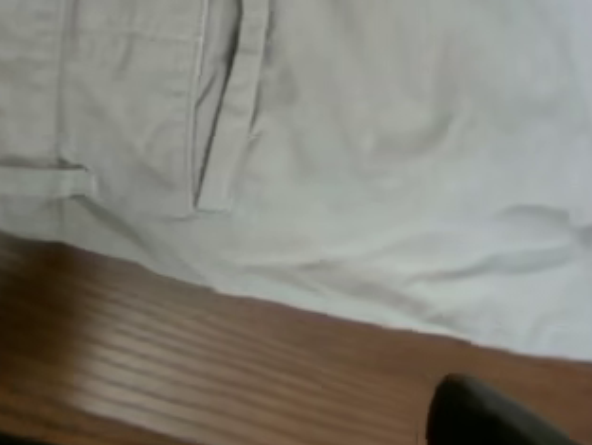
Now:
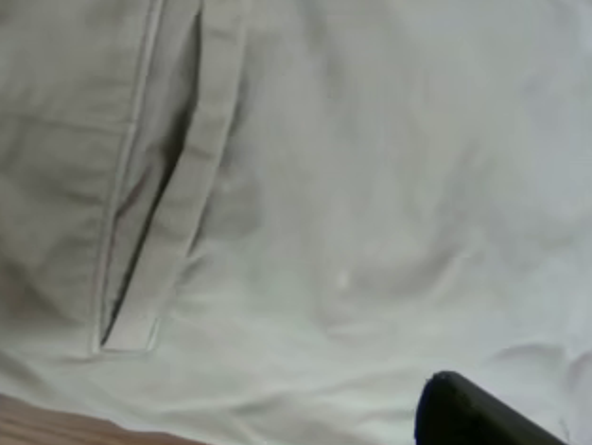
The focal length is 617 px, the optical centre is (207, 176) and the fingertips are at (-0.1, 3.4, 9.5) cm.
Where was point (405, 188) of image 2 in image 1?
[403, 69]
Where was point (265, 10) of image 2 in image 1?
out of view
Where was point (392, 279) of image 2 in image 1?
[408, 142]
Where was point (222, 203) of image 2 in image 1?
[269, 86]
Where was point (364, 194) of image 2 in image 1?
[372, 73]
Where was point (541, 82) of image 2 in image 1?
out of view
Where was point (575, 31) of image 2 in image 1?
out of view
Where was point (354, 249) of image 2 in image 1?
[374, 117]
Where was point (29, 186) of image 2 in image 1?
[137, 84]
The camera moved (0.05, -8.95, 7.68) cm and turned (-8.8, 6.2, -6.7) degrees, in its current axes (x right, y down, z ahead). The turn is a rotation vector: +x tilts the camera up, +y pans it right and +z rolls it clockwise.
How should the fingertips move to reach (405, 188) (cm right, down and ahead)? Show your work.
Same point in image 1: (403, 69)
Lens distortion: small
Without the rotation = (403, 69) rotated by (8.8, -6.2, 6.7) degrees = (354, -7)
Parallax in y = -7 - 188 = -195 px
Pixels from centre = -7 - 176 = -183 px
Depth = (focal length × move down - pixels from centre × move ahead) / parallax = (617 × (-8.95) - (-183) × 7.68) / (-195) = (-5522.15 - (-1405.44)) / (-195) = -4116.71 / (-195) = 21.1 cm
Right of the camera = (x - centre x) × depth / focal length = (405 - 207) × 21.1 / 617 = 6.8 cm
Down from the camera = (y - centre y) × depth / focal length = (188 - 176) × 21.1 / 617 = 0.4 cm
From the fingertips = (right, down, depth) - fingertips = (6.8, 0.4, 21.1) - (-0.1, 3.4, 9.5) = (6.9, -3.0, 11.6) cm
Is that point where the fingertips would close? no
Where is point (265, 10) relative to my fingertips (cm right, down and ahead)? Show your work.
Same point in image 1: out of view, so can't triangulate
Estimated depth ≈ 18.1 cm
Right of the camera = (x - centre x) × depth / focal length = (265 - 207) × 18.1 / 617 = 1.7 cm
Down from the camera = (y - centre y) × depth / focal length = (10 - 176) × 18.1 / 617 = -4.9 cm
From the fingertips = (right, down, depth) - fingertips = (1.7, -4.9, 18.1) - (-0.1, 3.4, 9.5) = (1.8, -8.3, 8.6) cm
Is that point where the fingertips would close? no
